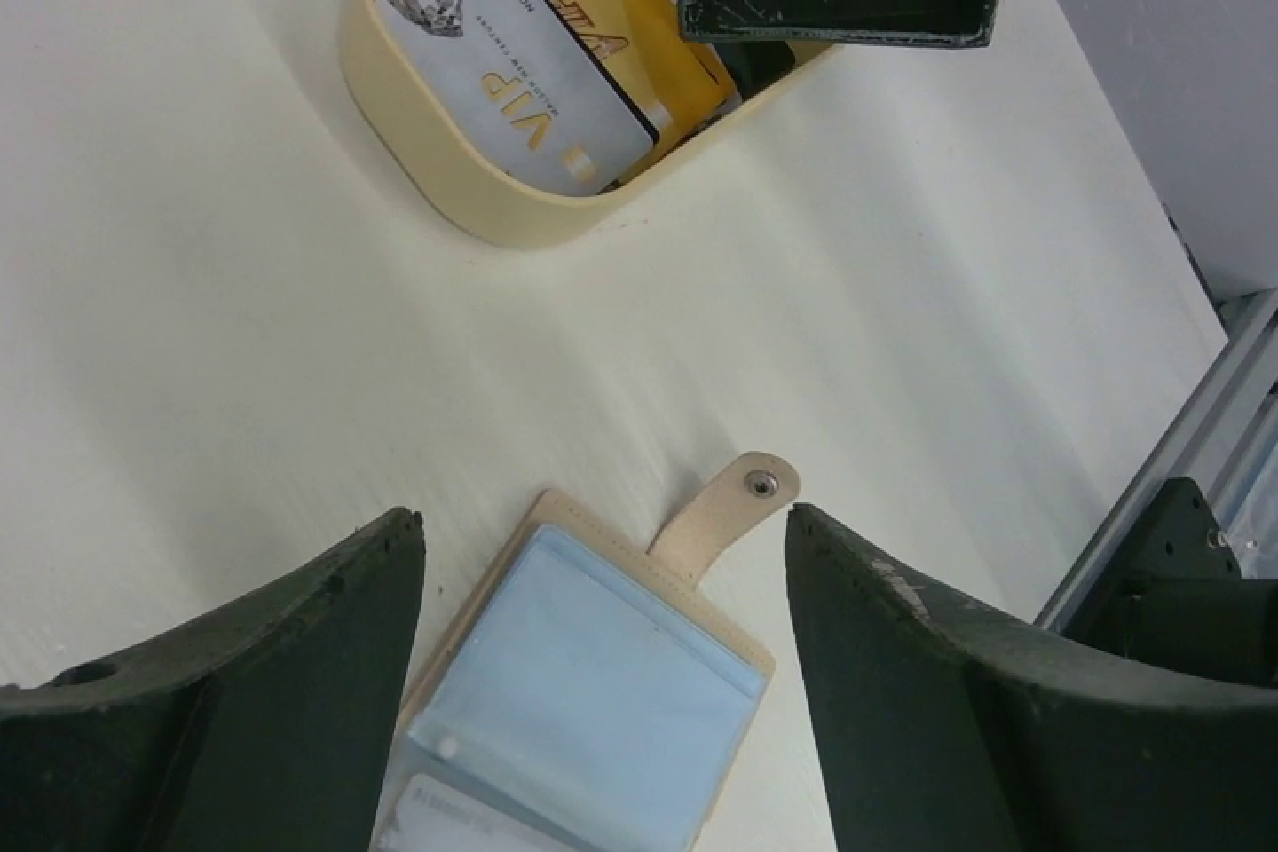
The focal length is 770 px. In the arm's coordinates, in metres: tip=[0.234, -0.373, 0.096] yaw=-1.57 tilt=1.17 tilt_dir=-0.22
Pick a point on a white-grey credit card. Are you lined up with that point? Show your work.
White-grey credit card: at (446, 817)
Spot straight below the gripper: (471, 555)
Error right in the image ≈ -0.006 m
Error up in the image ≈ -0.069 m
Image right, in the arm's axes = (cos(yaw), sin(yaw)) = (cos(-1.57), sin(-1.57)) = (0.001, -1.000)
Image up, in the arm's axes = (-sin(yaw), cos(yaw)) = (1.000, 0.001)
Move = error right × image right + error up × image up = -0.006 × (0.001, -1.000) + (-0.069) × (1.000, 0.001) = (-0.069, 0.006) m
Goal = tip + move = (0.234, -0.373) + (-0.069, 0.006) = (0.165, -0.367) m
Length of the move = √((-0.069)² + 0.006²) = 0.069 m
Lined up (within 0.02 m)? 0.069 ≥ 0.02, so no
